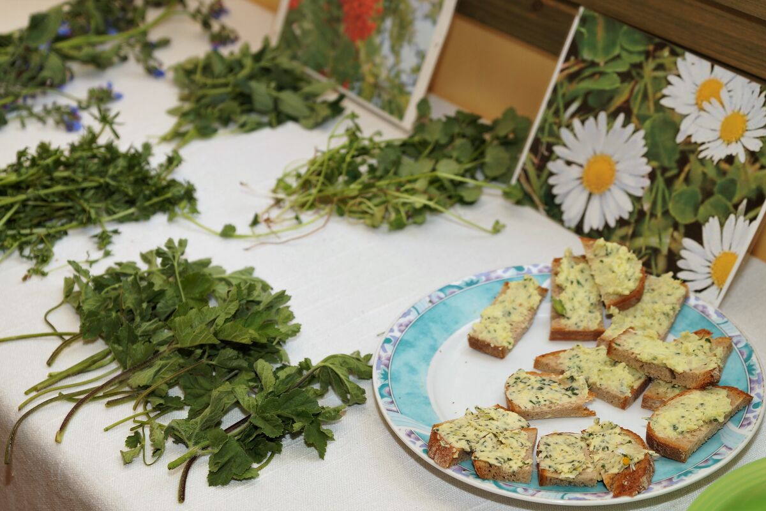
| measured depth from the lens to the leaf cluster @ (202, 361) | 0.96 meters |
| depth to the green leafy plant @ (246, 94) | 1.36 meters |
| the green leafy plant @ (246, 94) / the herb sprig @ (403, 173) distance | 0.24 meters |
